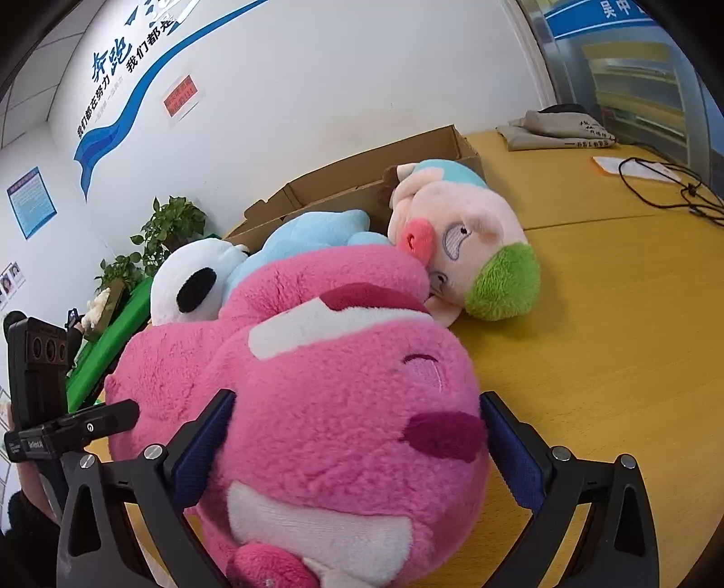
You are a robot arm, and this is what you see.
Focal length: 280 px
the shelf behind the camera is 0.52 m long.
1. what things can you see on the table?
plush toys, cardboard box, folded grey cloth, black cable
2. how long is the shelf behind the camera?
0.52 m
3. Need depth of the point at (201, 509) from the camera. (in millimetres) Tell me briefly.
The point at (201, 509) is at a depth of 70mm.
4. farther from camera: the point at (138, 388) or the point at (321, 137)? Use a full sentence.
Comparing how far the point at (138, 388) and the point at (321, 137) are from the camera, the farther is the point at (321, 137).
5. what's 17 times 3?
51
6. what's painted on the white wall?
there's a wavy blue ribbon-like stripe with chinese characters alongside it.
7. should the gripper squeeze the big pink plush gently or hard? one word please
gently
